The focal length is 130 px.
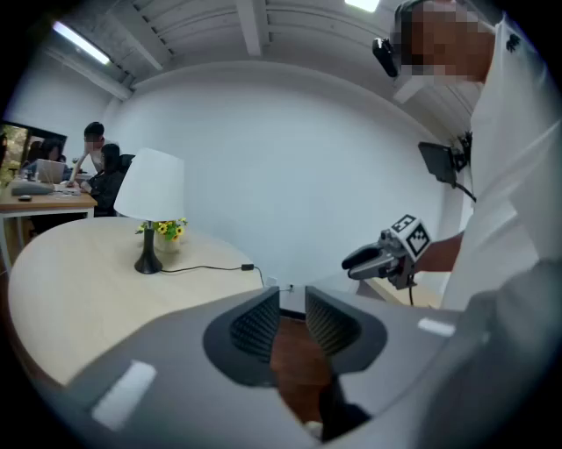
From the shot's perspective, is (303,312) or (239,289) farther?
(303,312)

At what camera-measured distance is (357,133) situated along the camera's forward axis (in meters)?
1.067

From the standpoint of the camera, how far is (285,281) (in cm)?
124.1

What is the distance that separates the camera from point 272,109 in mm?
1060

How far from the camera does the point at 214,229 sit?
3.978ft

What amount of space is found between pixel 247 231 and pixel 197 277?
0.796 meters

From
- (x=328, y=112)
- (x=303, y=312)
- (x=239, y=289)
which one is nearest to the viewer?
(x=239, y=289)

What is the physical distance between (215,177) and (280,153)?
65.5cm

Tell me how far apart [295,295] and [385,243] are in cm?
121.7

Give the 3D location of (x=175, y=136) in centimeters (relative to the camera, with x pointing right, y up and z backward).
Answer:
(-125.9, 102.8, -113.1)

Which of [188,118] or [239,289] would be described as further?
[188,118]

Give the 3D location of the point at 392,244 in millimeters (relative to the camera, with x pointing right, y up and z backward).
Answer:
(245, -46, -242)

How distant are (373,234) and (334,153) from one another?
889 millimetres

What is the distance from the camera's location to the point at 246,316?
0.228ft

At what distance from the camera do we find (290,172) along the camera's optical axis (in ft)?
3.695

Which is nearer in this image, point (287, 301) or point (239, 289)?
point (239, 289)

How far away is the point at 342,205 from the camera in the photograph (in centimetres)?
115.0

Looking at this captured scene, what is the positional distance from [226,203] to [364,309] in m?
1.276

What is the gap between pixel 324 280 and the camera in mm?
1231

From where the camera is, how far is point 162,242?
44.1cm

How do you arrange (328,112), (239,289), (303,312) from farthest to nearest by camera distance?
1. (303,312)
2. (328,112)
3. (239,289)

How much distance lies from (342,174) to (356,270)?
1.095 m

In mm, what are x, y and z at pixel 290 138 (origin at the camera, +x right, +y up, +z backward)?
(71, 777, -1091)
